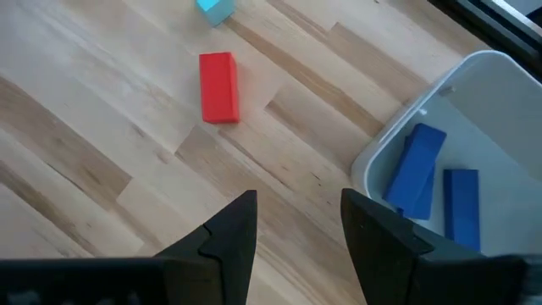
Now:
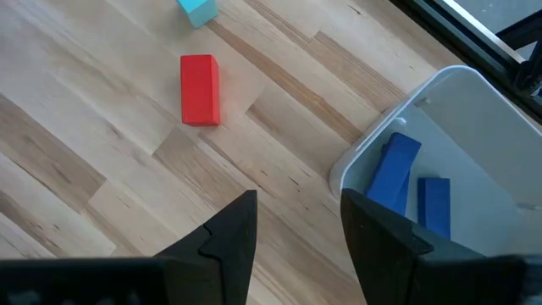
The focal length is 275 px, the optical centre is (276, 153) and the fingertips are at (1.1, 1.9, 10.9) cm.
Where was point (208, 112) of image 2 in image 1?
[228, 109]
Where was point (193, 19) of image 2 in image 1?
[210, 17]
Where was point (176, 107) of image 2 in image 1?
[196, 105]
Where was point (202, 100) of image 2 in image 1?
[222, 97]
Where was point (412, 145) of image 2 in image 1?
[436, 136]
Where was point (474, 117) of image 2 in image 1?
[504, 104]
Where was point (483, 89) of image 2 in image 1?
[515, 75]
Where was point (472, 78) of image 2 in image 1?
[502, 63]
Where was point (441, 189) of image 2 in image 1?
[469, 181]
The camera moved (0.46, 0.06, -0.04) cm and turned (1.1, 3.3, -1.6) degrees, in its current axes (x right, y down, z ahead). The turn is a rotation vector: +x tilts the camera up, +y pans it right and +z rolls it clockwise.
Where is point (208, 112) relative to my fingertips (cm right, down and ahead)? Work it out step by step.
Match in image 1: (228, 109)
Lens distortion: small
With the camera's turn undone = (228, 109) rotated by (-1.1, -3.3, 1.6) degrees = (213, 112)
Shift in x = 213 - 208 = 5 px, too small to triangulate
Depth by eye ~ 24.3 cm
Right of the camera = (x - centre x) * depth / focal length = (208 - 276) * 24.3 / 275 = -6.0 cm
Down from the camera = (y - centre y) * depth / focal length = (112 - 153) * 24.3 / 275 = -3.6 cm
Offset = (right, down, depth) - fingertips = (-6.0, -3.6, 24.3) - (1.1, 1.9, 10.9) = (-7.1, -5.5, 13.4) cm
Between the fingers? no
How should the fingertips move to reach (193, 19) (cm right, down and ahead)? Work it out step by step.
Match in image 1: (210, 17)
Lens distortion: small
With the camera's turn undone = (210, 17) rotated by (-1.1, -3.3, 1.6) degrees = (198, 19)
Shift in x = 198 - 193 = 5 px, too small to triangulate
Depth by eye ~ 25.9 cm
Right of the camera ~ -7.9 cm
Down from the camera ~ -12.8 cm
Offset = (right, down, depth) - fingertips = (-7.9, -12.8, 25.9) - (1.1, 1.9, 10.9) = (-9.0, -14.7, 15.0) cm
Between the fingers? no
